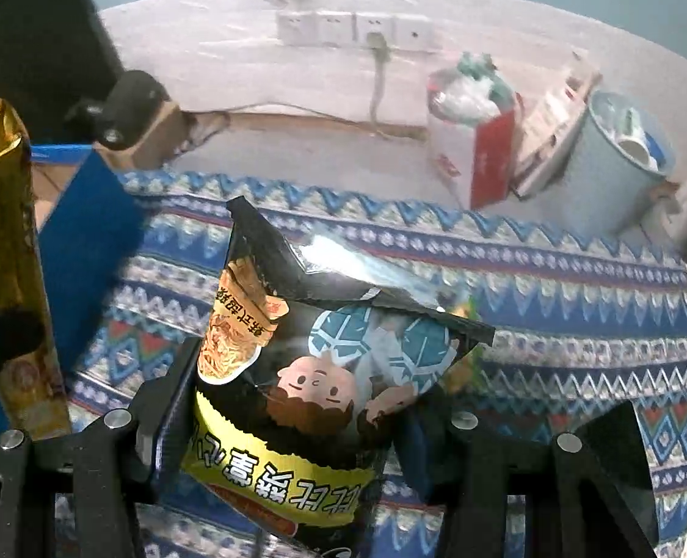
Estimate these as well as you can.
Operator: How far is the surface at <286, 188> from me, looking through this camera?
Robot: Approximately 13.7 inches
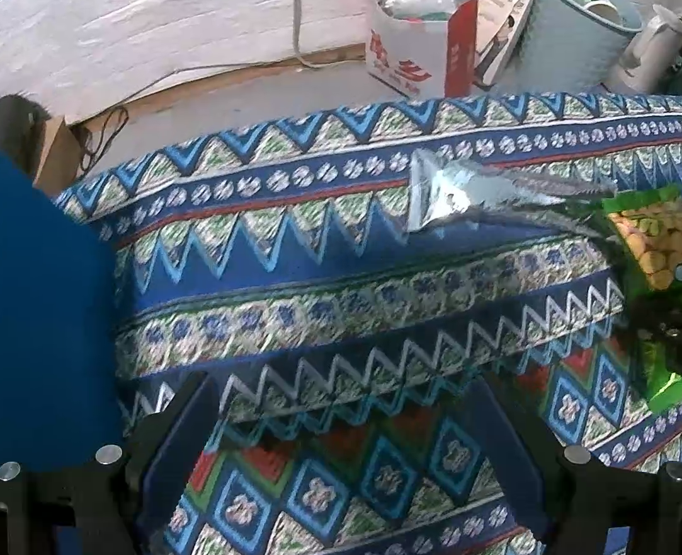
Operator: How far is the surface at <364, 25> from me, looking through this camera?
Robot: Approximately 26.7 inches
